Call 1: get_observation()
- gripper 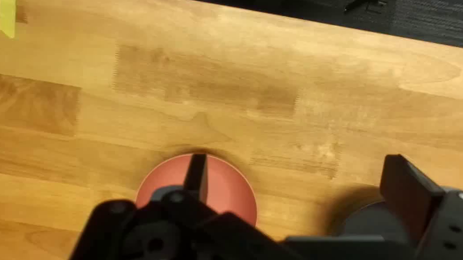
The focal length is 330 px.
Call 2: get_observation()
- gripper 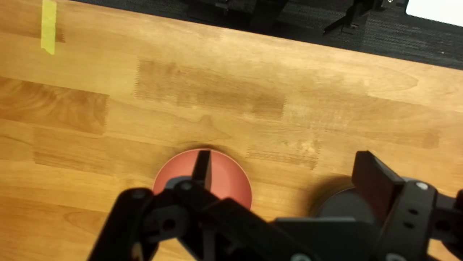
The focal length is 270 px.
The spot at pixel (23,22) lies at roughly 18 in from the camera.
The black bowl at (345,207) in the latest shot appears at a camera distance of 20 in.
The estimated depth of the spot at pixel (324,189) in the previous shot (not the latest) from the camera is 20 in.
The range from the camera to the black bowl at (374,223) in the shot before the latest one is 20 in.
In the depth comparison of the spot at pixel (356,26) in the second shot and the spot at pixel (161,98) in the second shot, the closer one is the spot at pixel (161,98) in the second shot.
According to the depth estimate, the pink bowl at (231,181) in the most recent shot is 20 in from the camera.
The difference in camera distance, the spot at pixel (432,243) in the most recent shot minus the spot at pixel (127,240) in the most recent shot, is 18 in.
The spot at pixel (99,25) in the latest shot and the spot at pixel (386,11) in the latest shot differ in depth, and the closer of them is the spot at pixel (99,25) in the latest shot.
